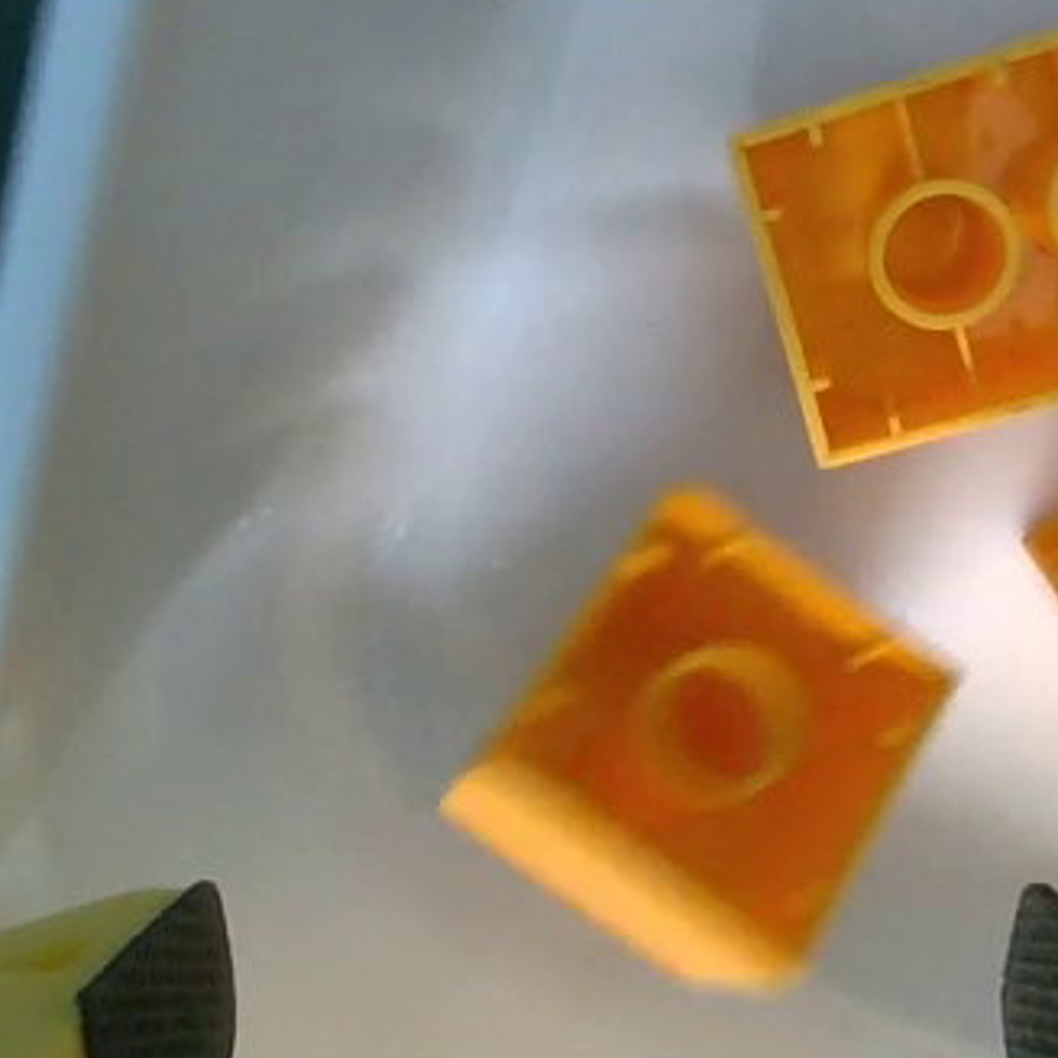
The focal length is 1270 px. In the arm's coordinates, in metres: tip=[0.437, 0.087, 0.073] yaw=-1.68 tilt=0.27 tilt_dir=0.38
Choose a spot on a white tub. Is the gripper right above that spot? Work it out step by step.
White tub: pixel (305, 179)
Spot straight below the gripper: (640, 852)
Error right in the image ≈ -0.041 m
Error up in the image ≈ 0.057 m
Image right, in the arm's axes = (cos(yaw), sin(yaw)) = (cos(-1.68), sin(-1.68)) = (-0.109, -0.994)
Image up, in the arm's axes = (-sin(yaw), cos(yaw)) = (0.994, -0.109)
Move = error right * image right + error up * image up = -0.041 * (-0.109, -0.994) + 0.057 * (0.994, -0.109) = (0.061, 0.035) m
Target = tip + move = (0.437, 0.087) + (0.061, 0.035) = (0.498, 0.122) m
Length of the move = sqrt(0.061^2 + 0.035^2) = 0.070 m
Lined up (within 0.02 m)? 0.070 >= 0.02, so no
